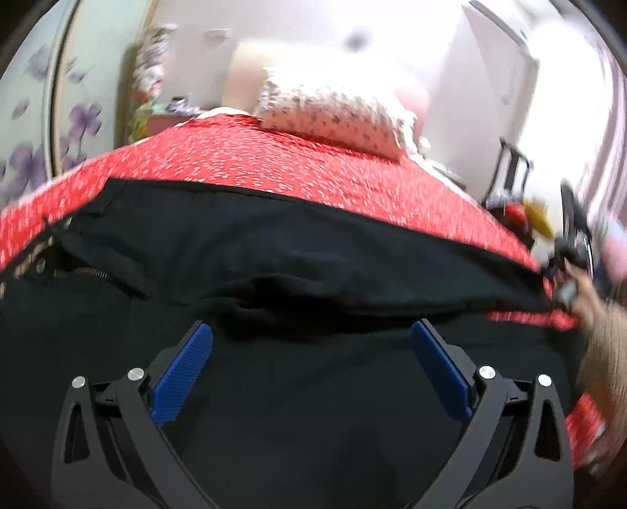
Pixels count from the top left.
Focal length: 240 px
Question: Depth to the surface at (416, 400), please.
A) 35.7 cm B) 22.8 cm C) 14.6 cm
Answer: C) 14.6 cm

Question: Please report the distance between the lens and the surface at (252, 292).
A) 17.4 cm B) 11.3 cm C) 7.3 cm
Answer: A) 17.4 cm

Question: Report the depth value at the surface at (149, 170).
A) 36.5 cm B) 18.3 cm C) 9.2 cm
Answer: A) 36.5 cm

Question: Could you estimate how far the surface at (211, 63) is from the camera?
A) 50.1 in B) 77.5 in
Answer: A) 50.1 in

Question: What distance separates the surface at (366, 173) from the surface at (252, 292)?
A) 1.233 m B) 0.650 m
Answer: B) 0.650 m

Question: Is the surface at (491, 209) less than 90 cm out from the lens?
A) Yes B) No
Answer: B) No

